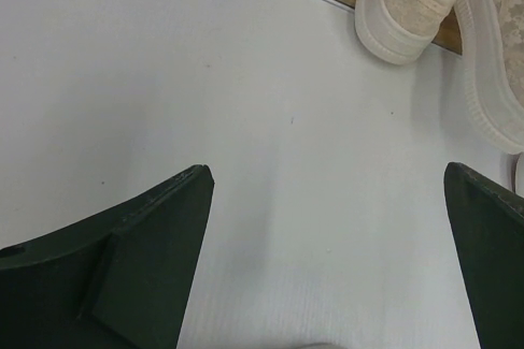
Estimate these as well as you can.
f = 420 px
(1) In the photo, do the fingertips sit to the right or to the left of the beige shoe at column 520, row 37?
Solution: Left
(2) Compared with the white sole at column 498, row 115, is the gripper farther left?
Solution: Yes
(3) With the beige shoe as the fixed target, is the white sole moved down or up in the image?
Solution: Up
